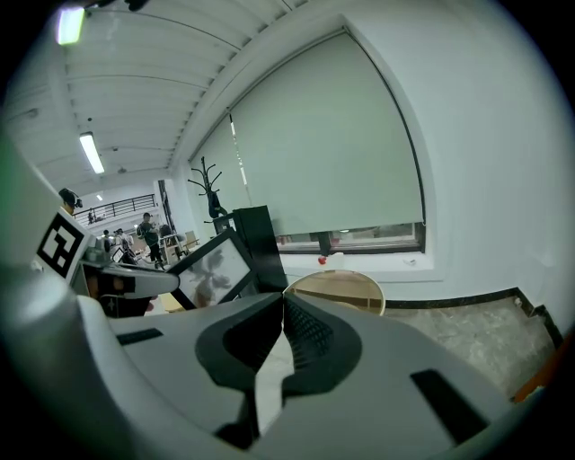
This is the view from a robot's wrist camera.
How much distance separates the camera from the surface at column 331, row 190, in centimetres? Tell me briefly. Close to 110.9 cm.
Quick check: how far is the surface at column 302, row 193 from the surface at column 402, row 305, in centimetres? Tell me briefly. 131.5 cm
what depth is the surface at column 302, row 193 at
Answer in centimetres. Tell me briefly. Somewhere near 127.0 cm.
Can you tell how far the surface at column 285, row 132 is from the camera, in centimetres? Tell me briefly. The surface at column 285, row 132 sits about 118.1 cm away.
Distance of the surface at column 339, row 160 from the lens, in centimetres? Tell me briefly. Estimated at 100.1 cm.
